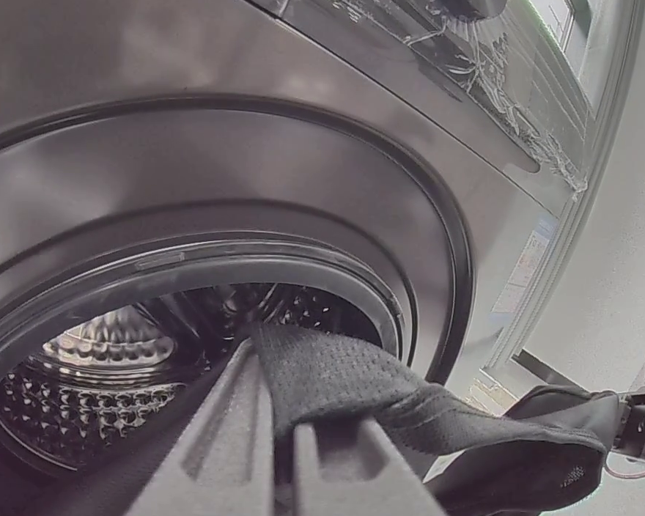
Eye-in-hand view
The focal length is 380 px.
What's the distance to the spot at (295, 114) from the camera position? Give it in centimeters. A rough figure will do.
It's about 15 centimeters away.
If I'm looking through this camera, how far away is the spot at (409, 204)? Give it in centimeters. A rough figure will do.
Somewhere near 23 centimeters.
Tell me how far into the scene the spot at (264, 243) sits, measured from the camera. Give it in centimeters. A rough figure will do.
Around 18 centimeters.
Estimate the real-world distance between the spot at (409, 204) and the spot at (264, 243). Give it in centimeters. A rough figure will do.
Straight line: 10 centimeters.
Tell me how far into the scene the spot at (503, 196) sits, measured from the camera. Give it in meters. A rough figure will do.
It's roughly 0.27 meters from the lens.
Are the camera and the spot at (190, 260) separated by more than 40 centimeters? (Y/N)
N
